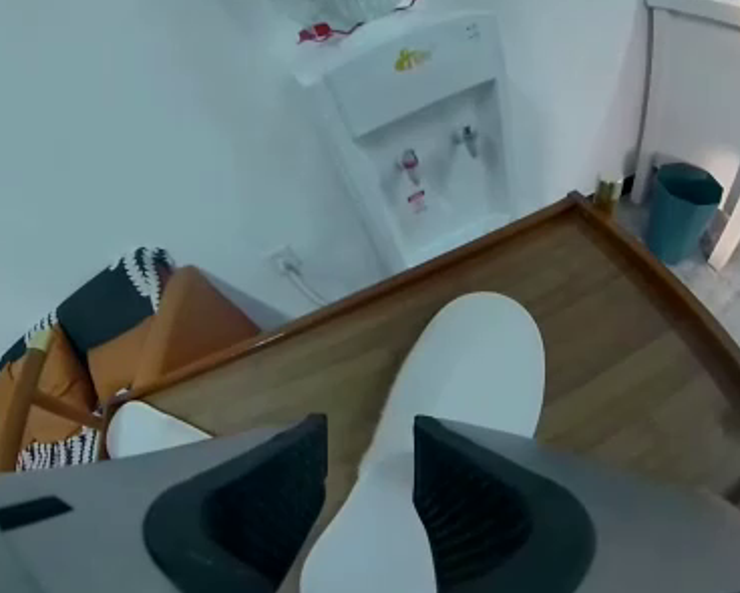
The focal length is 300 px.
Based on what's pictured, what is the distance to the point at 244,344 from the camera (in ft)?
1.026

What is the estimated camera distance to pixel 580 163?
0.866 metres

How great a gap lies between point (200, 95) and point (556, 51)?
2.937ft

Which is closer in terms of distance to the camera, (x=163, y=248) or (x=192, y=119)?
(x=192, y=119)

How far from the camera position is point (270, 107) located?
0.581 metres

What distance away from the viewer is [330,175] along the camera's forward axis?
0.738 metres

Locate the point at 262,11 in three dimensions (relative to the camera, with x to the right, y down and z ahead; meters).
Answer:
(-0.213, -0.561, 0.431)

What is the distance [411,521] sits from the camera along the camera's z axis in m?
0.175

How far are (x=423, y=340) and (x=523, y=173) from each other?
86.6cm

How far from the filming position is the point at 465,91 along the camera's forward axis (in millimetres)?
387

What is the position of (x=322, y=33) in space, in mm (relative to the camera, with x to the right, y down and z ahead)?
(-68, -383, 346)

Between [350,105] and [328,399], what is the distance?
14.12 inches

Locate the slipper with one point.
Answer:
[461, 378]

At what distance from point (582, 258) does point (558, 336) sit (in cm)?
8.2

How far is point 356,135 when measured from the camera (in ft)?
1.282

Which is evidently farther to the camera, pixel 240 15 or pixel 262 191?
pixel 262 191

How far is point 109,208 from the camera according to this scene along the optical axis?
63.7cm

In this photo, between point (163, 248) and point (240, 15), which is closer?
point (240, 15)
